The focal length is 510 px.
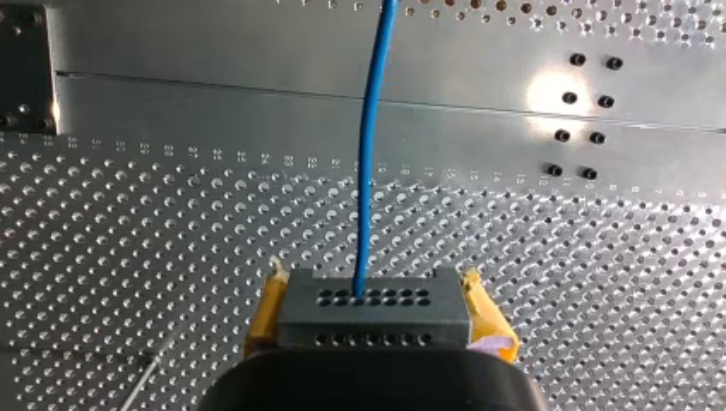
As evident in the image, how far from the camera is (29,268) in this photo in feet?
1.521

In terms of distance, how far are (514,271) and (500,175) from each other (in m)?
0.091

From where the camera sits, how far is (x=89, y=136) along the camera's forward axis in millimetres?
429

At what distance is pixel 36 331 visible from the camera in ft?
1.585

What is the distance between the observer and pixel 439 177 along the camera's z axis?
0.443 meters

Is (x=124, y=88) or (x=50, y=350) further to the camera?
(x=50, y=350)

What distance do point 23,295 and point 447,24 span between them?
1.451 ft

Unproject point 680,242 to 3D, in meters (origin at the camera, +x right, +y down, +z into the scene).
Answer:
(0.282, 0.020, 0.463)

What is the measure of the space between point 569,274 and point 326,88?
0.903 feet

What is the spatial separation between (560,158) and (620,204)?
0.070 metres

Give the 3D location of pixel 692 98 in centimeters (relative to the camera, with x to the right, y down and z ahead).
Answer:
(26.8, -10.0, 42.4)

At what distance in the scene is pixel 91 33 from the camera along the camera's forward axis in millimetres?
405

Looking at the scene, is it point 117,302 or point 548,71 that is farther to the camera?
point 117,302

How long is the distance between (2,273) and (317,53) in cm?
34.4

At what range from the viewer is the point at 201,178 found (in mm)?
441

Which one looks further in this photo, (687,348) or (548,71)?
(687,348)

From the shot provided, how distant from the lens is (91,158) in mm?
435

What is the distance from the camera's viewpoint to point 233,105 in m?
0.423

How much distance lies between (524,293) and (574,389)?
0.387 ft

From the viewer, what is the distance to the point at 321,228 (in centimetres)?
45.6

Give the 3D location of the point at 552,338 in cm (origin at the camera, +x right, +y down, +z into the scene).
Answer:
(17.7, 11.2, 49.1)
